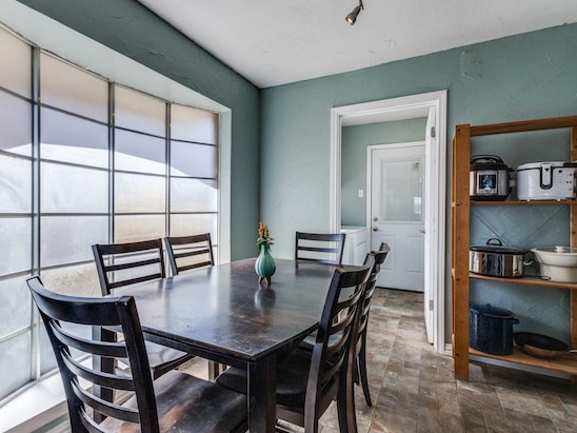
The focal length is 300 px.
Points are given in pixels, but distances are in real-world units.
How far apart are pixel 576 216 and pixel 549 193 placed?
0.40 meters

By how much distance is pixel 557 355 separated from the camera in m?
2.08

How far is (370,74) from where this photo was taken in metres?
2.88

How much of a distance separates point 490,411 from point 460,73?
8.04 ft

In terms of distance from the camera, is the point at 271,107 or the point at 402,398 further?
the point at 271,107

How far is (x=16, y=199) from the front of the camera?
1.51 metres

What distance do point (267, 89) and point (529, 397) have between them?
11.2ft

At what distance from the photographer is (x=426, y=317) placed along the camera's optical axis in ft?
9.68

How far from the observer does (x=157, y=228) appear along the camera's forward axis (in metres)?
2.46

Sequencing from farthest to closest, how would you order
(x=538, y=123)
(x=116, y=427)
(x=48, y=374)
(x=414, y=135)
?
1. (x=414, y=135)
2. (x=538, y=123)
3. (x=48, y=374)
4. (x=116, y=427)

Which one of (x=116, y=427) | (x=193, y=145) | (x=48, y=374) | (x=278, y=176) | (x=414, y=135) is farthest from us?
(x=414, y=135)

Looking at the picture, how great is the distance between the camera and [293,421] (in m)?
1.13

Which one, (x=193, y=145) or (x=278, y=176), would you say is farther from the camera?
(x=278, y=176)

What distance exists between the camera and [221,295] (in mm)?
1386

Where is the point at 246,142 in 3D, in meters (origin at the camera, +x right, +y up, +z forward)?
(-0.46, 0.80, 3.21)

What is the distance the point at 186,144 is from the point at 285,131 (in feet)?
3.60

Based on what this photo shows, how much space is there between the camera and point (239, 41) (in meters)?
2.41

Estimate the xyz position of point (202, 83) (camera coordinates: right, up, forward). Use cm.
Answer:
(-75, 115, 254)

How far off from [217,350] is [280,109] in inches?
114

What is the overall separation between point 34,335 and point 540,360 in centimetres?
313

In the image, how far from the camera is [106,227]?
2057 mm

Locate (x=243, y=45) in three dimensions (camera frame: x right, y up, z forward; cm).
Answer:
(-38, 143, 248)

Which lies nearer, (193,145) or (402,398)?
(402,398)
